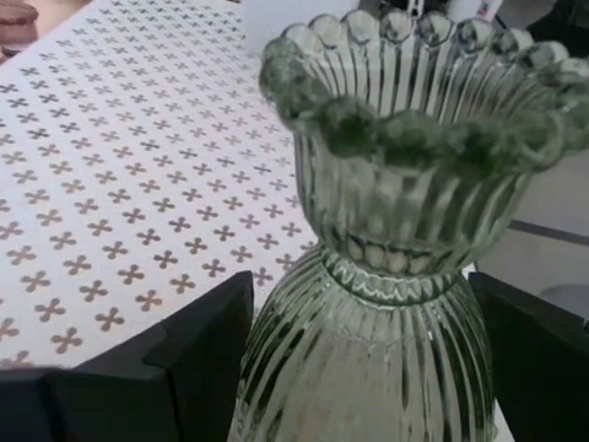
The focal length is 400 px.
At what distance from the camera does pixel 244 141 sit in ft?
0.632

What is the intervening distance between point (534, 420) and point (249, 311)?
0.210ft

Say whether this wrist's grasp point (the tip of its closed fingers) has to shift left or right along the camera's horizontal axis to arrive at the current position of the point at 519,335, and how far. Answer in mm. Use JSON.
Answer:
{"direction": "right", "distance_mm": 26}

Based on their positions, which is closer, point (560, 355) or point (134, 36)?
point (560, 355)

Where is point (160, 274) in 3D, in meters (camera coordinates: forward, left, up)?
(0.136, 0.044, -0.018)

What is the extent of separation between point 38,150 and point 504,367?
0.580ft

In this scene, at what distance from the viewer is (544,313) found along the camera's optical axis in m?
0.074

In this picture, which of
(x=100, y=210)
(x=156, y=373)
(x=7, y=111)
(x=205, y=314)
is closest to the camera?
(x=156, y=373)

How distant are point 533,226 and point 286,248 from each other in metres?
2.029

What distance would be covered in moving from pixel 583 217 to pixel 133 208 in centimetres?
239.8

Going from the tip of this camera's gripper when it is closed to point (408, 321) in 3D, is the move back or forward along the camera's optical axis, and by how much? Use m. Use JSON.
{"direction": "back", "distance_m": 0.029}

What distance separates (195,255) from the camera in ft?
0.474

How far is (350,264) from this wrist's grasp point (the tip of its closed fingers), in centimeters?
3.0

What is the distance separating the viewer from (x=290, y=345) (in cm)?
8.6

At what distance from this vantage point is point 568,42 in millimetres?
531

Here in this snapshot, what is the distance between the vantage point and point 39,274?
12.8 cm

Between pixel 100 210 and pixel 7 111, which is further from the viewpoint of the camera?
pixel 7 111

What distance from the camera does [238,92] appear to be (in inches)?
8.59

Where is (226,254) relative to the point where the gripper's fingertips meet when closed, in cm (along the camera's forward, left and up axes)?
(3.9, 4.4, 0.8)

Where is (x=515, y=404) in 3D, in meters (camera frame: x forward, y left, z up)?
(0.078, -0.046, -0.038)

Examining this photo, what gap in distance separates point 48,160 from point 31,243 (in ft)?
0.136

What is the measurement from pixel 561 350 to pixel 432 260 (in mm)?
26

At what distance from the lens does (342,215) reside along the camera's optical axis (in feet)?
0.244

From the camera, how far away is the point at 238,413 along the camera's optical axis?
0.296 ft

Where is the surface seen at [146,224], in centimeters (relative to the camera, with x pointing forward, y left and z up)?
(15.0, 5.4, -0.1)

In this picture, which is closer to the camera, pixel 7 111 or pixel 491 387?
pixel 491 387

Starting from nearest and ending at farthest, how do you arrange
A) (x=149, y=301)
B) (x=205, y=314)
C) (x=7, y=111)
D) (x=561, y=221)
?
(x=205, y=314) → (x=149, y=301) → (x=7, y=111) → (x=561, y=221)
